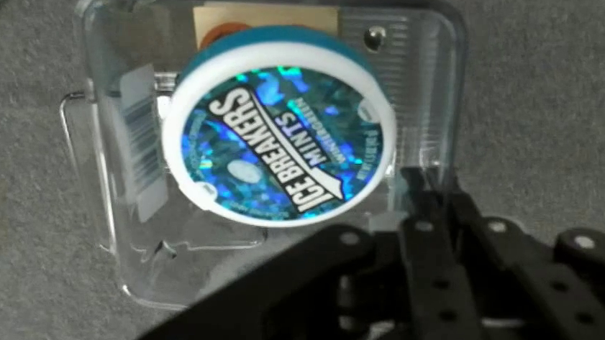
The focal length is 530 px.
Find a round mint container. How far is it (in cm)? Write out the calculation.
Location: (278, 124)
Opposite edges: (162, 126), (395, 126)
Span in the image = 395 - 162 = 233 px
Actual span ≈ 7.0 cm
Distance = focal length × actual span / span in the image = 530 × 7.0 / 233 = 15.9 cm
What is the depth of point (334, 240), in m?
0.118
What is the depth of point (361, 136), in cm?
16.3
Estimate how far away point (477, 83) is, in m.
0.354
